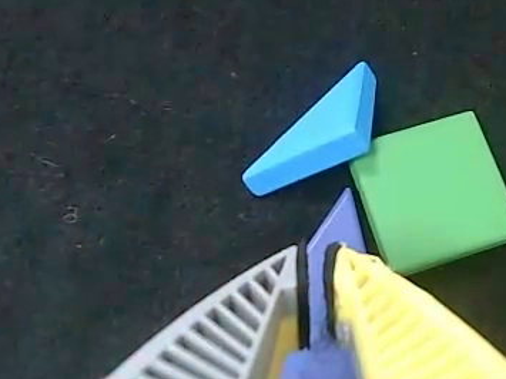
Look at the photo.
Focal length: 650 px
Operator: In the frame, is the green square to the right or to the left of the blue triangle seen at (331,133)?
Robot: right
Operator: Is the green square slimmer than 88 millimetres?
Robot: Yes
Operator: Toward the blue triangle, does the green square need to move up or down in the image?
Robot: up
